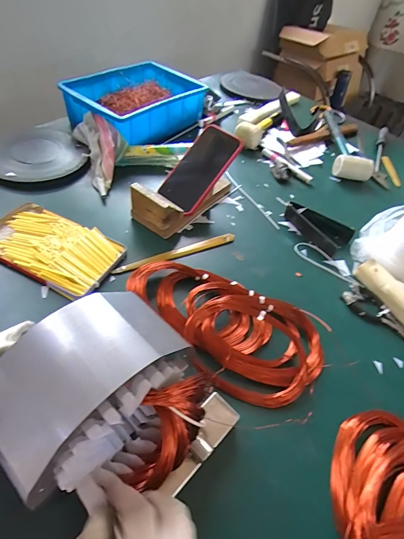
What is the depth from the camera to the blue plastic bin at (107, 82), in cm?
77.1
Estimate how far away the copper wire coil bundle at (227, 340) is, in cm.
44.3
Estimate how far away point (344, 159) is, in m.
0.790
